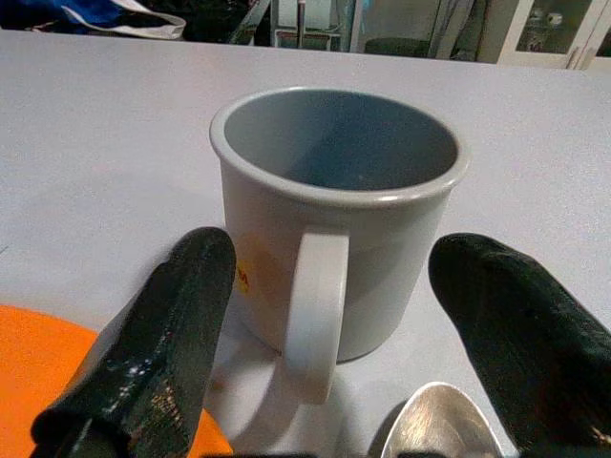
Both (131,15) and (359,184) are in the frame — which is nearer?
(359,184)

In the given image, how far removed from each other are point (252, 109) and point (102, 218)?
0.369ft

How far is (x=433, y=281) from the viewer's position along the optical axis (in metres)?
0.11

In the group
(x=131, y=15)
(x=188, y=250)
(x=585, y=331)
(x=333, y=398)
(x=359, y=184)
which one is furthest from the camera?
(x=131, y=15)

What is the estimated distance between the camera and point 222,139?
0.12 metres

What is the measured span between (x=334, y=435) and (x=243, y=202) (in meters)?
0.08

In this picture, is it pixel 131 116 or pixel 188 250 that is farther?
pixel 131 116

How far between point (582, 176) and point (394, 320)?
8.86 inches

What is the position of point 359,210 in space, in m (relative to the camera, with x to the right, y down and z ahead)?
(0.013, -0.004, 0.099)

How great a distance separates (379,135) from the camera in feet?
0.52

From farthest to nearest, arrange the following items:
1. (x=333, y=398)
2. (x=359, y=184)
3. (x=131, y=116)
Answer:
(x=131, y=116) > (x=359, y=184) > (x=333, y=398)

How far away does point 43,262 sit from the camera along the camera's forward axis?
0.18 m

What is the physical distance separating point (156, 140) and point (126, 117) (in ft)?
0.16

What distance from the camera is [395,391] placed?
13.7 centimetres

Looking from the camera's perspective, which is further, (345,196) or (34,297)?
(34,297)

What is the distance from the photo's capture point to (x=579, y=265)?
0.20 m

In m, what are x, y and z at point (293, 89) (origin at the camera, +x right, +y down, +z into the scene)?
(-0.005, -0.054, 0.154)

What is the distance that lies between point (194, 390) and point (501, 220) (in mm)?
212

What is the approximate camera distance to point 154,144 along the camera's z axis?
0.899 feet

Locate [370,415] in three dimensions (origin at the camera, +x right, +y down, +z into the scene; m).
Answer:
(0.021, 0.064, 0.130)

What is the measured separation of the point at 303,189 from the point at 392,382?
8.4 centimetres

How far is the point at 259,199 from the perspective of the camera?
4.27 inches

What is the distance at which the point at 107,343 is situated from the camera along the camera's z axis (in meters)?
0.06
